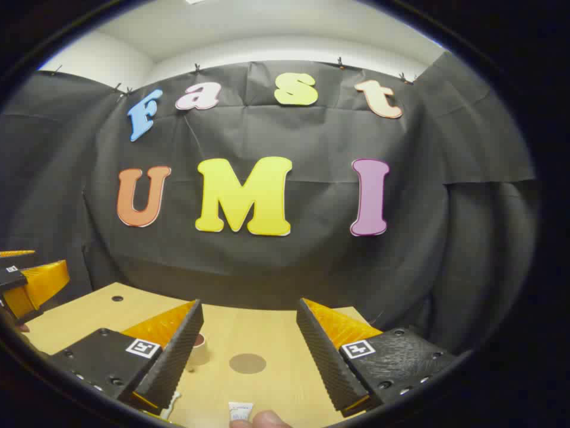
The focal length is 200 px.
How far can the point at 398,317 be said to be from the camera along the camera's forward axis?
64.5 cm

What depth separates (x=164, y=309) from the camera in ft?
1.663

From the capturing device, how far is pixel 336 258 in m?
0.643

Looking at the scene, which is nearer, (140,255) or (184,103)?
(140,255)

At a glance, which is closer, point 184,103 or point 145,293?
point 145,293

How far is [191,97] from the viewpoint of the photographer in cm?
67.9

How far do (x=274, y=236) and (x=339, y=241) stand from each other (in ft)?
0.751

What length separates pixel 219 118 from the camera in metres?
0.674

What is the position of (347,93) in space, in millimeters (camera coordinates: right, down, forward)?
(337, -660, 713)

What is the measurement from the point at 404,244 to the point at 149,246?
1016mm

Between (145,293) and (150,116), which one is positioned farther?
(150,116)

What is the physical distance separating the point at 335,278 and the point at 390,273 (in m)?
0.240

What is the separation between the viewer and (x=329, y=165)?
660mm

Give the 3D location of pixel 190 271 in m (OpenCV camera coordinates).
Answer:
(-0.345, 0.243, 0.614)

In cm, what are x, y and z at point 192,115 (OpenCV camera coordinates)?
(-39.1, -50.8, 66.9)

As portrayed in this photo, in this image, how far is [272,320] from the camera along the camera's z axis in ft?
1.878

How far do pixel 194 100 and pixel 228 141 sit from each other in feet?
1.168

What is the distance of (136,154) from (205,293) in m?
0.775

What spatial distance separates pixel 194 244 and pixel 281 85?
88.9cm

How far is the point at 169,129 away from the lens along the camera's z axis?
66.6 cm

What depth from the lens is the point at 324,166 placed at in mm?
662
